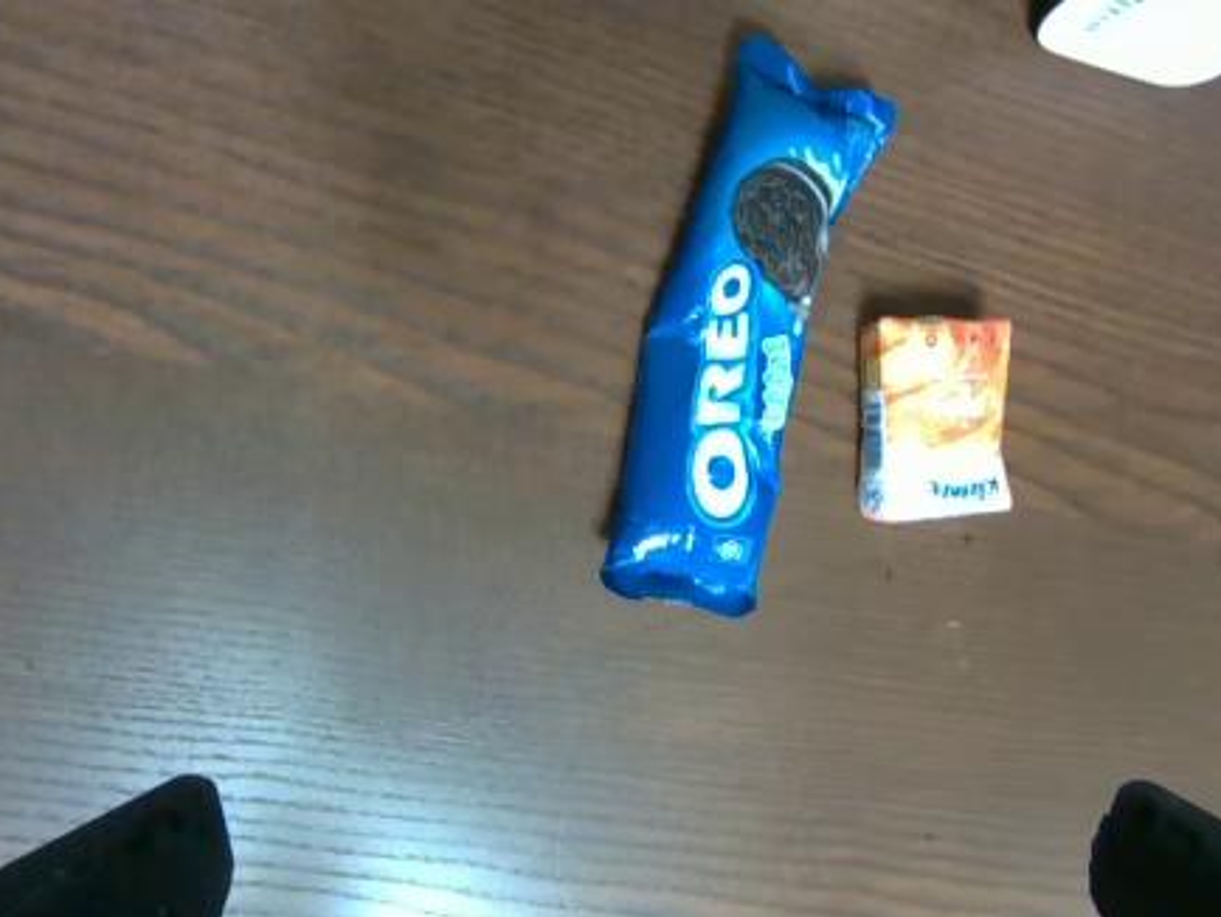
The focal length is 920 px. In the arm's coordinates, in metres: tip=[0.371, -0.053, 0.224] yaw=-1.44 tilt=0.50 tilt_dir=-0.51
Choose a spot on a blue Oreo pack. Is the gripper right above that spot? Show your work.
Blue Oreo pack: pixel (808, 130)
Where the gripper would land: (446, 566)
Gap right in the image: about 0.119 m
Gap up in the image: about 0.151 m
Image right, in the arm's axes = (cos(yaw), sin(yaw)) = (cos(-1.44), sin(-1.44)) = (0.130, -0.991)
Image up, in the arm's axes = (-sin(yaw), cos(yaw)) = (0.991, 0.130)
Move = gap right * image right + gap up * image up = 0.119 * (0.130, -0.991) + 0.151 * (0.991, 0.130) = (0.165, -0.098) m
Target = tip + move = (0.371, -0.053) + (0.165, -0.098) = (0.536, -0.151) m
Length of the move = sqrt(0.165^2 + (-0.098)^2) = 0.192 m
Lined up (within 0.02 m)? 0.192 >= 0.02, so no
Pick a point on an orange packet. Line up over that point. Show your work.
Orange packet: pixel (935, 361)
Where the gripper would land: (446, 566)
Gap right in the image: about 0.170 m
Gap up in the image: about 0.074 m
Image right, in the arm's axes = (cos(yaw), sin(yaw)) = (cos(-1.44), sin(-1.44)) = (0.130, -0.991)
Image up, in the arm's axes = (-sin(yaw), cos(yaw)) = (0.991, 0.130)
Move = gap right * image right + gap up * image up = 0.170 * (0.130, -0.991) + 0.074 * (0.991, 0.130) = (0.095, -0.159) m
Target = tip + move = (0.371, -0.053) + (0.095, -0.159) = (0.466, -0.212) m
Length of the move = sqrt(0.095^2 + (-0.159)^2) = 0.185 m
Lined up already (within 0.02 m)? 0.185 >= 0.02, so no
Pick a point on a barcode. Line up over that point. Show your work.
Barcode: pixel (870, 398)
Where the gripper would land: (446, 566)
Gap right in the image: about 0.151 m
Gap up in the image: about 0.062 m
Image right, in the arm's axes = (cos(yaw), sin(yaw)) = (cos(-1.44), sin(-1.44)) = (0.130, -0.991)
Image up, in the arm's axes = (-sin(yaw), cos(yaw)) = (0.991, 0.130)
Move = gap right * image right + gap up * image up = 0.151 * (0.130, -0.991) + 0.062 * (0.991, 0.130) = (0.081, -0.142) m
Target = tip + move = (0.371, -0.053) + (0.081, -0.142) = (0.452, -0.195) m
Length of the move = sqrt(0.081^2 + (-0.142)^2) = 0.163 m
Lined up already (within 0.02 m)? 0.163 >= 0.02, so no
